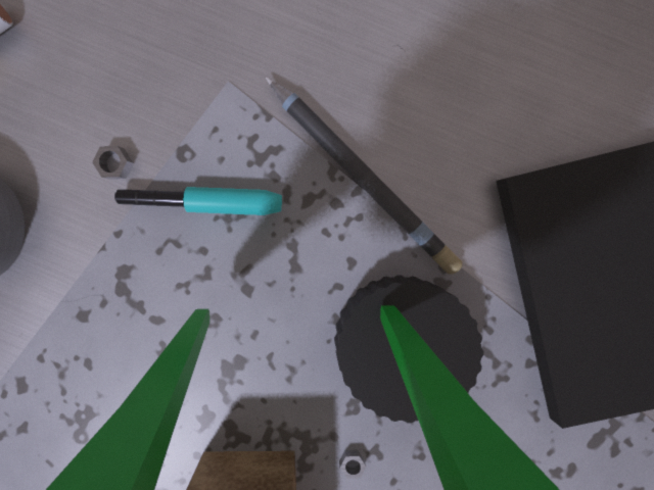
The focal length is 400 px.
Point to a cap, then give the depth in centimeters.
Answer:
(374, 351), 15.7 centimeters

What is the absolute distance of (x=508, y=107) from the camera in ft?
0.568

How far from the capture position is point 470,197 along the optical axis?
6.87 inches

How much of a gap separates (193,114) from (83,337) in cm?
10.9

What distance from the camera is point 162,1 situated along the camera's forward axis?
0.537 ft

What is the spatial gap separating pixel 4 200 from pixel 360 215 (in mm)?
149

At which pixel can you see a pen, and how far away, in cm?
[367,179], 16.4 cm

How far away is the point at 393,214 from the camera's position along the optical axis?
6.54 inches

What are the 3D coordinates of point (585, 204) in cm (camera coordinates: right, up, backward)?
(10.0, 1.6, -16.7)

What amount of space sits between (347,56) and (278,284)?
10.0cm

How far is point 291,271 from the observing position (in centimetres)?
17.2

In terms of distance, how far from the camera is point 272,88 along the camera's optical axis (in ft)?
0.535

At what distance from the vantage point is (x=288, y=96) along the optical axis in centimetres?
16.1

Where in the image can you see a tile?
(623, 276)

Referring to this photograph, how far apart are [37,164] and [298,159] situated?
0.114 meters

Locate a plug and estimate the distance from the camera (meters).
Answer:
(206, 200), 0.158 meters

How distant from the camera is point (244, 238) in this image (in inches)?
6.70

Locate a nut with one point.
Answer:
[356, 470]

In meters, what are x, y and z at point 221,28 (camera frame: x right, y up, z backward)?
(-0.045, 0.091, -0.165)
